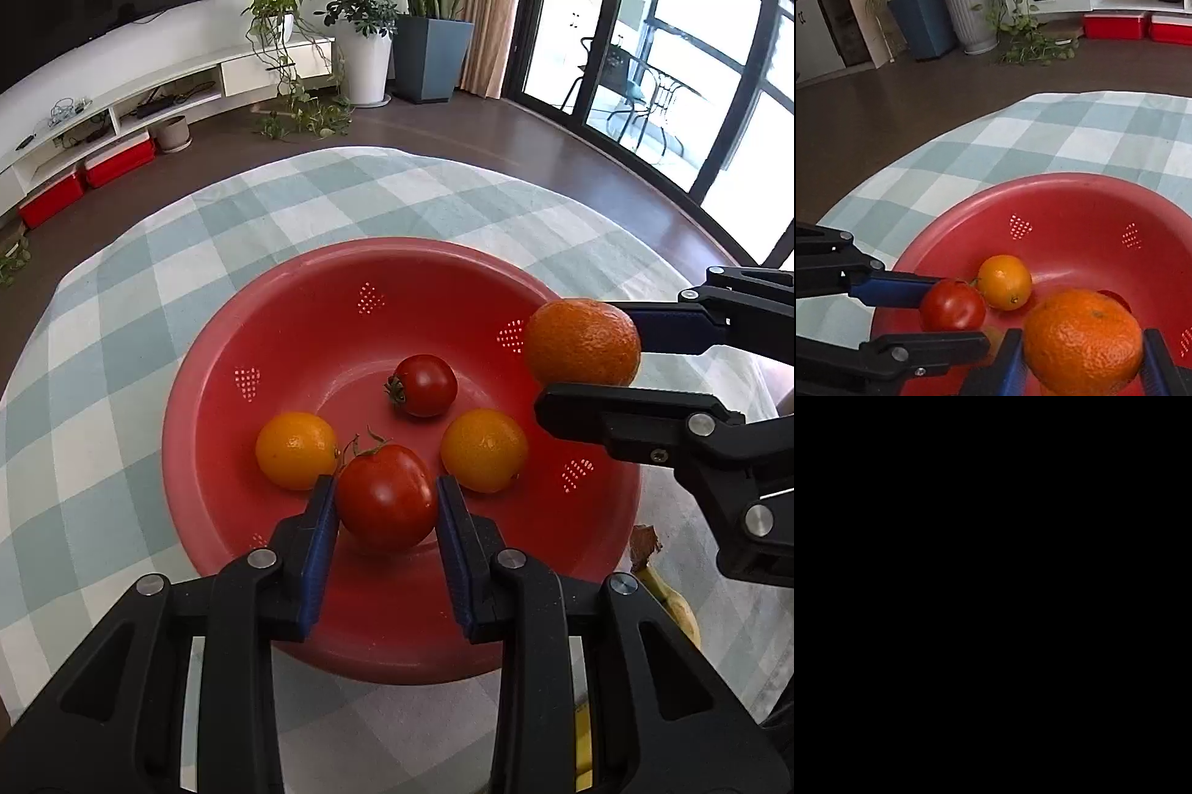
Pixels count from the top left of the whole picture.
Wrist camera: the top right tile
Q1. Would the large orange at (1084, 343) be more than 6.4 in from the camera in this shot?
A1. no

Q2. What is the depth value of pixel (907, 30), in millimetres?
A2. 2316 mm

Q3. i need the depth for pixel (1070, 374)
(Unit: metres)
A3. 0.092 m

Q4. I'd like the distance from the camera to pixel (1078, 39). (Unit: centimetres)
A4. 194.4 cm

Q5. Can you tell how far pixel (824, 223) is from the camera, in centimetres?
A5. 39.7 cm

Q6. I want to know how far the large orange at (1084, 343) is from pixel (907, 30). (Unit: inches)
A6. 103.6 in

